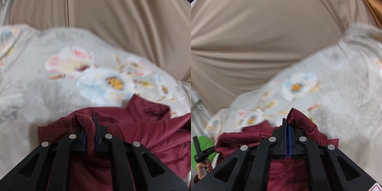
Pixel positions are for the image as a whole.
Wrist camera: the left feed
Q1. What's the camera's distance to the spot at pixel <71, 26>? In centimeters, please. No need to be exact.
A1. 36

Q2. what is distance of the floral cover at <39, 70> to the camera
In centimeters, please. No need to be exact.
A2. 26

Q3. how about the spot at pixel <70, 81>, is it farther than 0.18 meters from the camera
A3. yes

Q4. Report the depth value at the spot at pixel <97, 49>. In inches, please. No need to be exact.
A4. 16

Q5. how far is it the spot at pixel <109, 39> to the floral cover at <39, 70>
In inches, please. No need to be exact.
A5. 15

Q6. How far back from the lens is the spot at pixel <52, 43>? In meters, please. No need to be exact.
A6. 0.33

